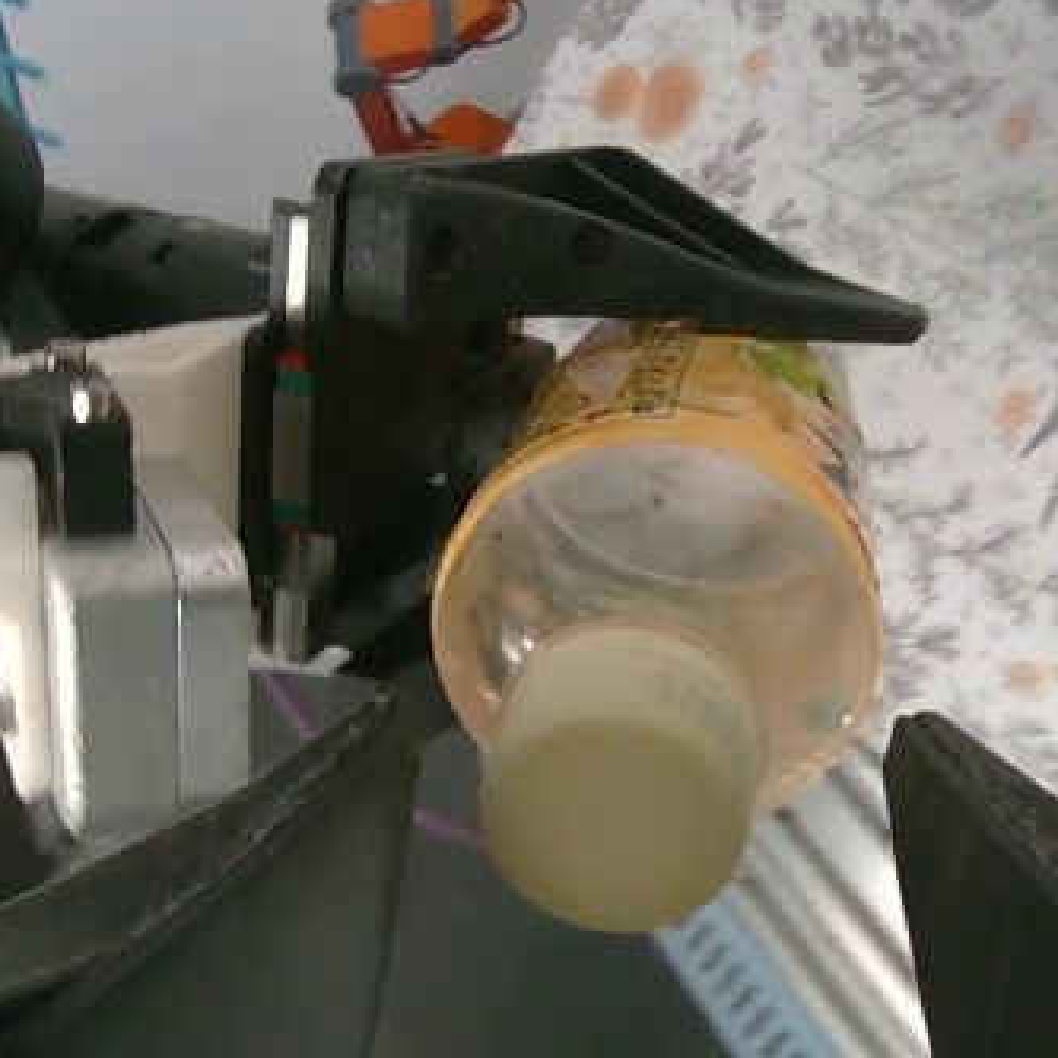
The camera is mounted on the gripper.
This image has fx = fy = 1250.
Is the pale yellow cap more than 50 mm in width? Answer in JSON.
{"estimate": false}

